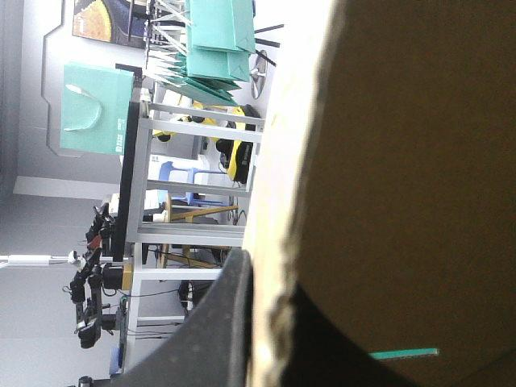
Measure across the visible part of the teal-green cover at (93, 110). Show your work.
Actual size ~ 49.3 cm
Endpoints: (88, 150), (99, 67)
Apparent size = sqrt((99 - 88)**2 + (150 - 67)**2) = 84 px
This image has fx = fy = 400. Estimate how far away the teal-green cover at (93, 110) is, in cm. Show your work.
Depth = focal length * actual size / apparent size = 400 * 49.3 / 84 = 234.8 cm
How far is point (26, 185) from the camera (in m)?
6.621
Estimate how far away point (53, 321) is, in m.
3.840
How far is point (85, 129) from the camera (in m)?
2.333
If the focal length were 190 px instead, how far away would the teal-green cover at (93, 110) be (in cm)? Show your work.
Depth = focal length * actual size / apparent size = 190 * 49.3 / 84 = 111.5 cm
